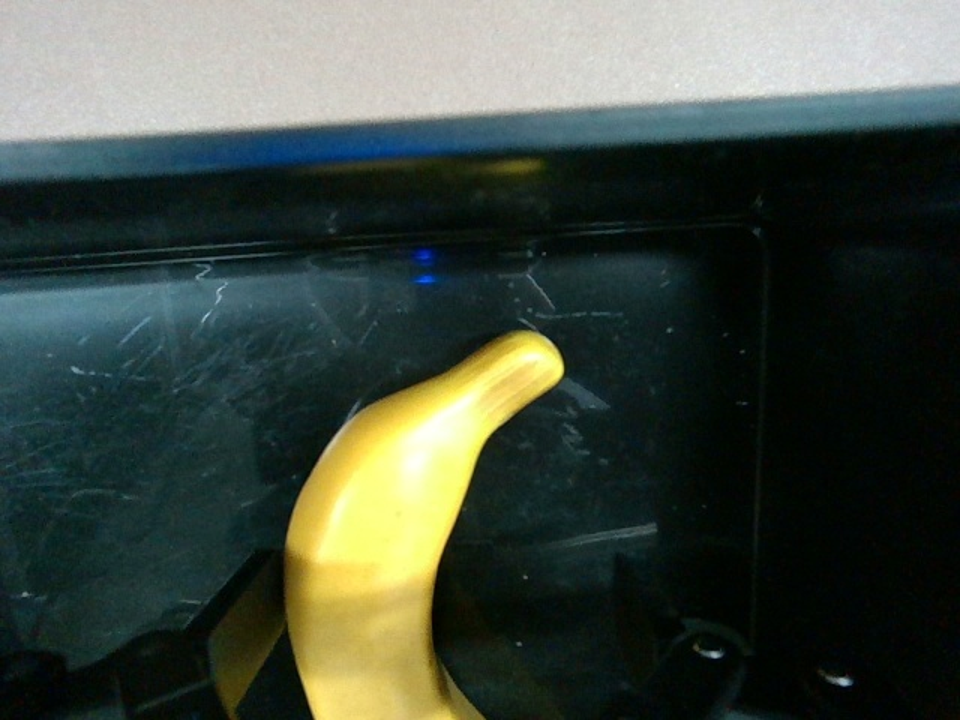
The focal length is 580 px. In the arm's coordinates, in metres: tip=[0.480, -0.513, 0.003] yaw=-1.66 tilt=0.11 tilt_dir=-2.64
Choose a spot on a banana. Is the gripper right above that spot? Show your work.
Banana: at (381, 495)
Going straight down, the gripper lands at: (448, 572)
Error right in the image ≈ -0.014 m
Error up in the image ≈ 0.037 m
Image right, in the arm's axes = (cos(yaw), sin(yaw)) = (cos(-1.66), sin(-1.66)) = (-0.089, -0.996)
Image up, in the arm's axes = (-sin(yaw), cos(yaw)) = (0.996, -0.089)
Move = error right * image right + error up * image up = -0.014 * (-0.089, -0.996) + 0.037 * (0.996, -0.089) = (0.038, 0.011) m
Goal = tip + move = (0.480, -0.513) + (0.038, 0.011) = (0.518, -0.502) m
Length of the move = sqrt(0.038^2 + 0.011^2) = 0.040 m
Lined up (within 0.02 m)? 0.040 >= 0.02, so no
